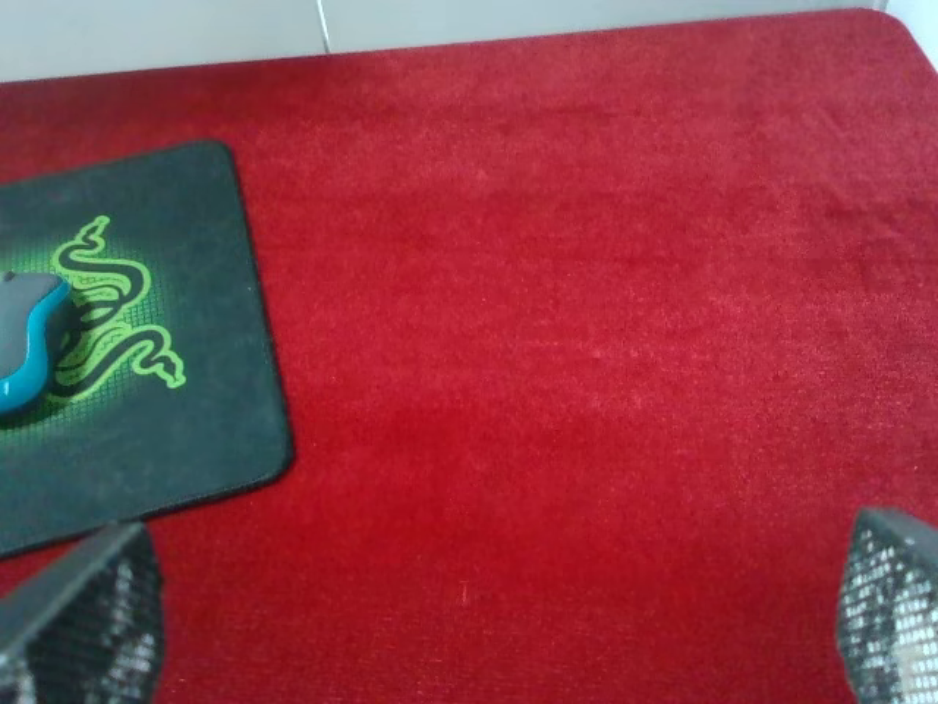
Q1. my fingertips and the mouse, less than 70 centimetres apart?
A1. Yes.

